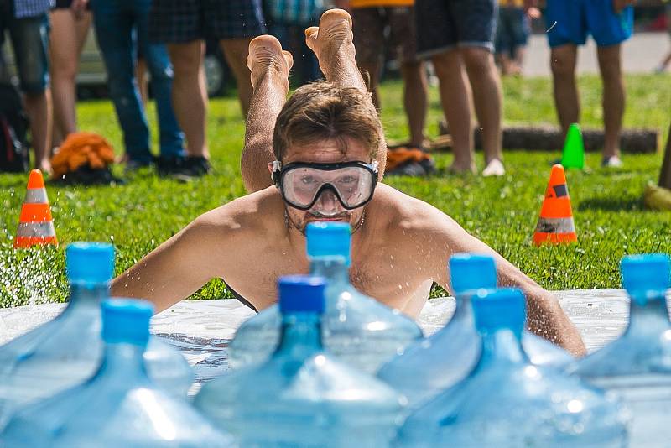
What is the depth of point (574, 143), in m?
15.85
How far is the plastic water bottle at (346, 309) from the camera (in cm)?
352.8
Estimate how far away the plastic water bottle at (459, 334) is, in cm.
331.9
